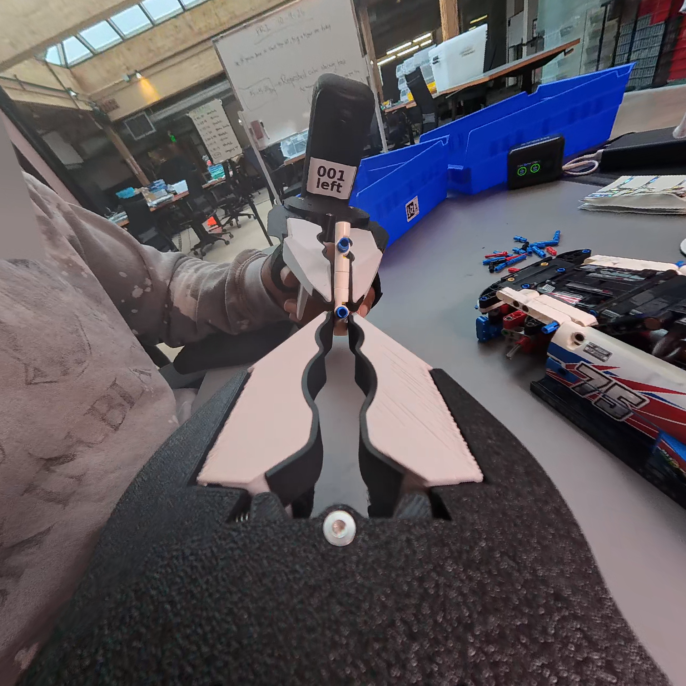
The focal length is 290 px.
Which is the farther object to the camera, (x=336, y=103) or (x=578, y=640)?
(x=336, y=103)

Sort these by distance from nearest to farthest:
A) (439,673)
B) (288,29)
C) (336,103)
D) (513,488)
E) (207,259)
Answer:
(439,673)
(513,488)
(336,103)
(288,29)
(207,259)

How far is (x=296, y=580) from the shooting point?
0.045 metres

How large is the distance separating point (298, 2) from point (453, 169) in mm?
2185

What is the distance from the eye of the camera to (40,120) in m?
4.524

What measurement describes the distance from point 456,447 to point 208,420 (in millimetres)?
65

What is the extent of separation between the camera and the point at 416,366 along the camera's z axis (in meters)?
0.098

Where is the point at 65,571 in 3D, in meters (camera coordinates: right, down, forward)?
(-0.161, 0.133, 0.167)

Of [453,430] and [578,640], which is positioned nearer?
[578,640]

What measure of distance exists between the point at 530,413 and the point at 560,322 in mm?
61

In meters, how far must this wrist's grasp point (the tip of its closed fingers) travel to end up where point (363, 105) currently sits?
0.164

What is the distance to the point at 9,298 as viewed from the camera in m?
0.193

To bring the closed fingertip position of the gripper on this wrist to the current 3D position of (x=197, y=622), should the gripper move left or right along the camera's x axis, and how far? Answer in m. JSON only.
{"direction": "left", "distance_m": 0.021}

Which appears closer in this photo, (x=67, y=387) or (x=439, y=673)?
(x=439, y=673)

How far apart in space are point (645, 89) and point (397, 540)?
5.786 m

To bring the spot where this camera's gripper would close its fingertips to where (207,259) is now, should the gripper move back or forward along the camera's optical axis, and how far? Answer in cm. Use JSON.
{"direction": "forward", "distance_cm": 393.5}

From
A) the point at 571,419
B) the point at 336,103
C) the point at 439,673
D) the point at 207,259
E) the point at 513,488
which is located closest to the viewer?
the point at 439,673

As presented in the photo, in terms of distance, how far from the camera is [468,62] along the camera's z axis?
3.401 metres

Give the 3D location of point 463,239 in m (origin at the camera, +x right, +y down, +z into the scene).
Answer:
(0.173, -0.149, 0.413)

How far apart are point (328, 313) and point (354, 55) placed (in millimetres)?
2611

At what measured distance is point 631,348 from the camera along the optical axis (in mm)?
146

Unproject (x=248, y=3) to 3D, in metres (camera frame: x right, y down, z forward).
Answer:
(-1.570, -5.616, 4.765)

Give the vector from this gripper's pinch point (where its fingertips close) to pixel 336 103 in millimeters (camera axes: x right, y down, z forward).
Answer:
(-5, -154, 50)

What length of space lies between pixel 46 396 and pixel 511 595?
0.265 metres

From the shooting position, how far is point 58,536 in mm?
170

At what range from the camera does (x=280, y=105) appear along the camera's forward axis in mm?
2009

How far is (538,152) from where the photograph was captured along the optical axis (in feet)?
1.467
